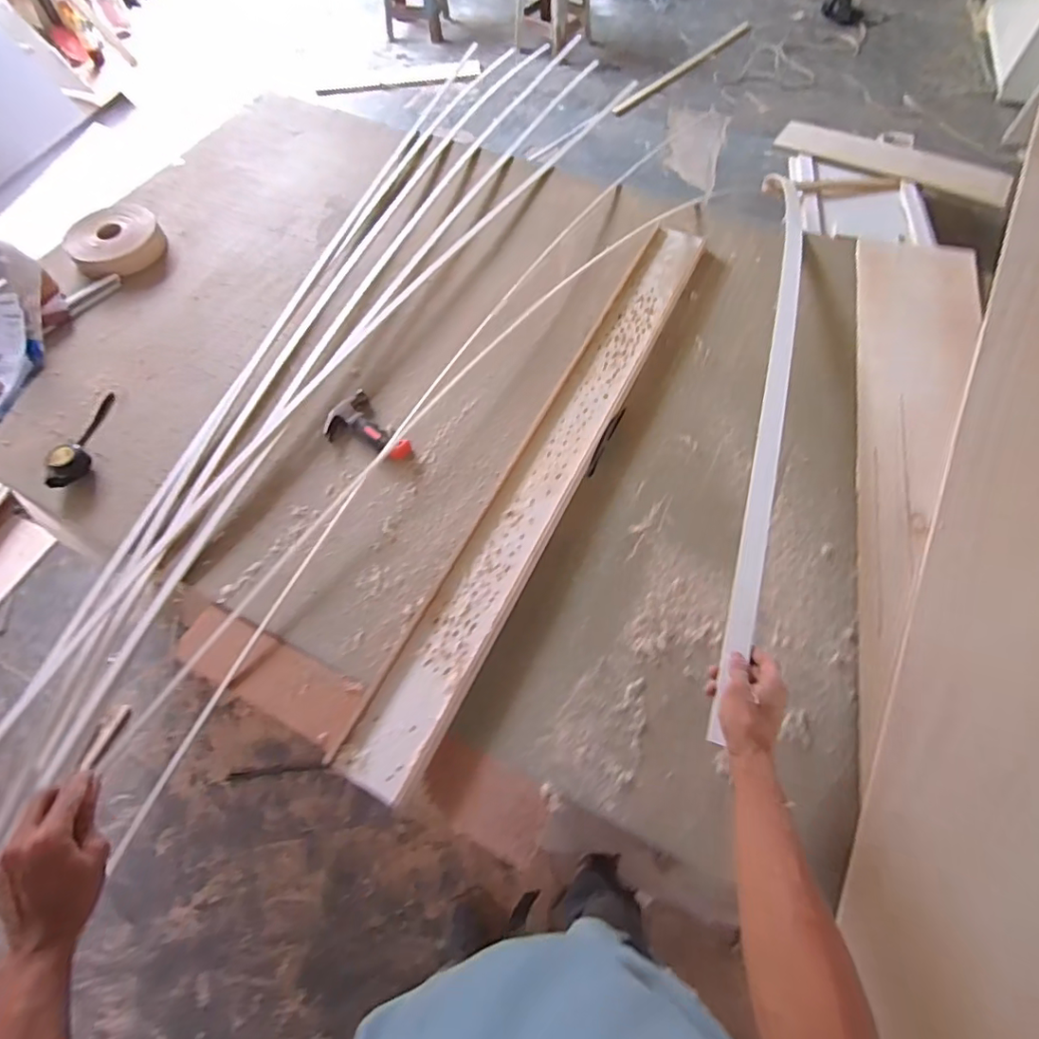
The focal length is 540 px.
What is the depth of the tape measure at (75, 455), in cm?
92.8
